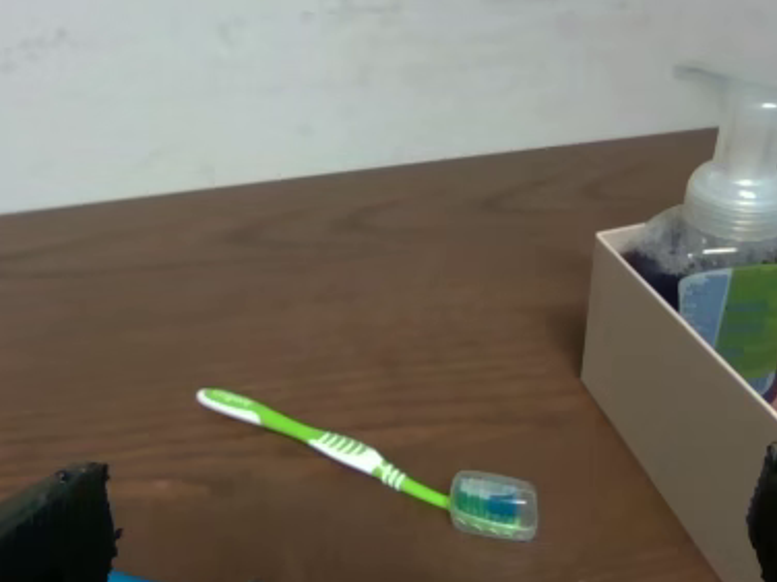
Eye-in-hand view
gripper close to the toothbrush at (488,502): should it move right or left to back off? Answer: Left.
To steer the gripper away from the toothbrush at (488,502), which vertical direction in the image is correct? Answer: Up.
